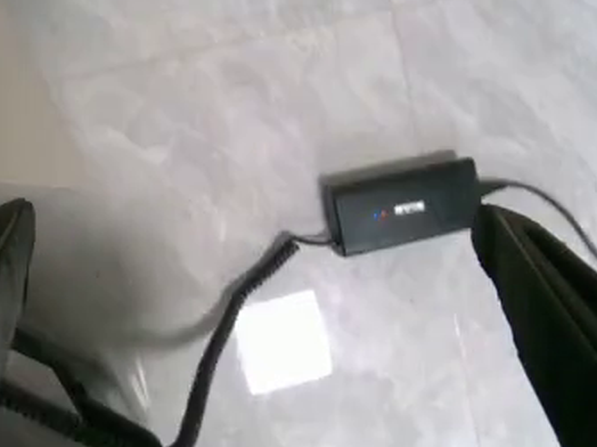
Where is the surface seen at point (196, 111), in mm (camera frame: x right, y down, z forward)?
(-131, -143, 735)

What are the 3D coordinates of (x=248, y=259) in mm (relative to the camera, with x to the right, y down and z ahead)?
(-67, 47, 758)

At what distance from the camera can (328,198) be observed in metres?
0.770

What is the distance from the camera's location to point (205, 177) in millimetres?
741

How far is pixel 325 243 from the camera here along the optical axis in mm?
768

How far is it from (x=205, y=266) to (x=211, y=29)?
0.996 ft

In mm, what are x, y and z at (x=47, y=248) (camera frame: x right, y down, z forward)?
(-323, 32, 714)

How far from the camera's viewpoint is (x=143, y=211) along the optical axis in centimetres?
72.6

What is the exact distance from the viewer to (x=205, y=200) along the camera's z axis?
29.22 inches

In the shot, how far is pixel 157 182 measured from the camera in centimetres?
72.9

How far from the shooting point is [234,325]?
73.0 cm

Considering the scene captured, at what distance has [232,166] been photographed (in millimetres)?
748

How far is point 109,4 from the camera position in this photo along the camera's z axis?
0.710 meters
